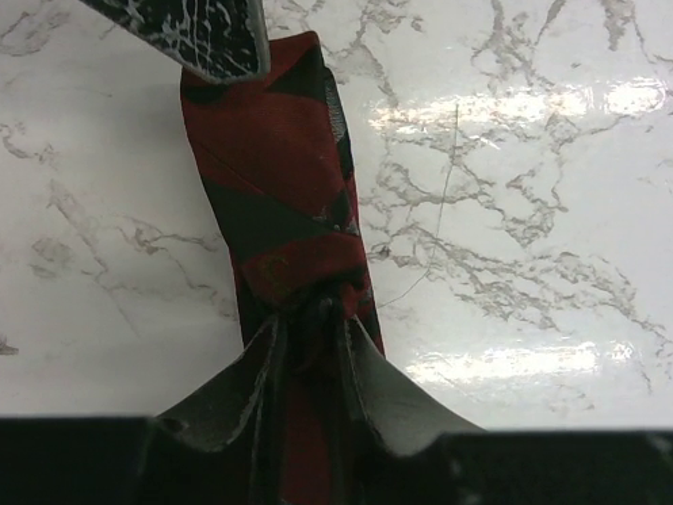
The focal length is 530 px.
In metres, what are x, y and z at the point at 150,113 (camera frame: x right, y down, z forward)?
(-0.054, -0.041, 0.153)

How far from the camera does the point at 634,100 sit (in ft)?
0.503

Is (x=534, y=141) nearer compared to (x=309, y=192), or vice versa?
(x=309, y=192)

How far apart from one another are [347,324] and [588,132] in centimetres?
8.9

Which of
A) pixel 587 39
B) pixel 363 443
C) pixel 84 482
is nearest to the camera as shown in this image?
pixel 84 482

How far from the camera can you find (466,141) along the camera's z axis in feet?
0.505

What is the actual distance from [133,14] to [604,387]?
158 mm

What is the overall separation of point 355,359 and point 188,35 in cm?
6.9

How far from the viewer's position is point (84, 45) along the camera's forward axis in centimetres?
15.1

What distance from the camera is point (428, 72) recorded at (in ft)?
0.500

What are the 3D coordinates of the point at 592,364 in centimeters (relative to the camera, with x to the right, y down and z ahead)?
(7.6, 3.4, 16.0)

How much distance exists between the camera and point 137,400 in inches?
6.31

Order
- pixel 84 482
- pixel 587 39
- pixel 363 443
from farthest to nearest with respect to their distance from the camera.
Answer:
pixel 587 39
pixel 363 443
pixel 84 482

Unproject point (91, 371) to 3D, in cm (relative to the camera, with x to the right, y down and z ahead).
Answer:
(-7.5, 3.7, 16.0)

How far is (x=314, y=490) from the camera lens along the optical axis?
0.149 meters

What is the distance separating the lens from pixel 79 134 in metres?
0.154

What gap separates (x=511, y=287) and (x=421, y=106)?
5.9 centimetres

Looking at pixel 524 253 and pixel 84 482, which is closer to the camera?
pixel 84 482

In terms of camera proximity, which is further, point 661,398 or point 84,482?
point 661,398

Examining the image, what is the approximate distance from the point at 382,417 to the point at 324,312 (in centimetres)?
5.6

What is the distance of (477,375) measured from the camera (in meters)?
0.160

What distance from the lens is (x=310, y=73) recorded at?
0.118m

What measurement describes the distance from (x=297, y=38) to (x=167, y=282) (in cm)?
8.0
